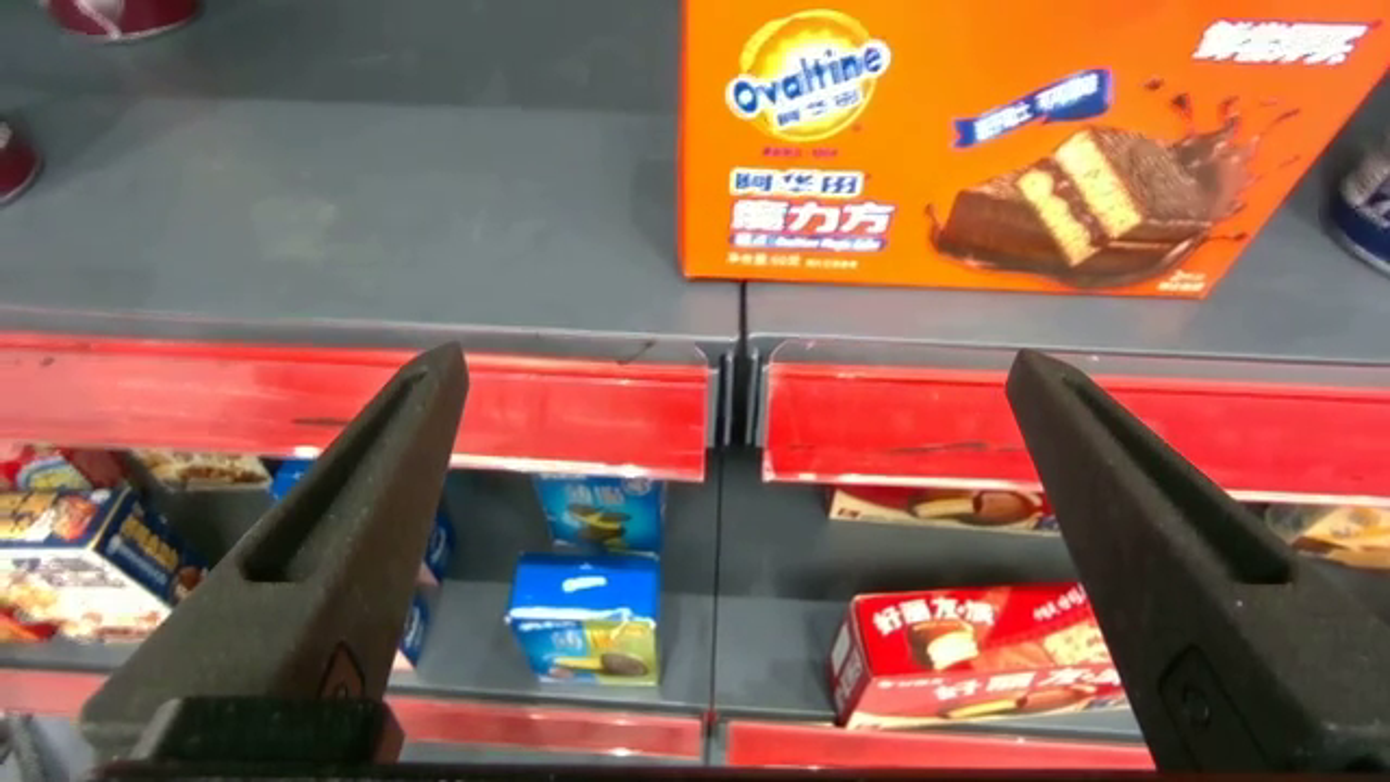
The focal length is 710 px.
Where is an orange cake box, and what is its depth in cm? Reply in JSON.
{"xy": [1011, 144], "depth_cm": 19.6}
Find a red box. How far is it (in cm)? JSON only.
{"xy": [948, 654], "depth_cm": 45.8}
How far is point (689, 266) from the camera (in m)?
0.235
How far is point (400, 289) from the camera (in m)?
0.242
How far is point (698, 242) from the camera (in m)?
0.226
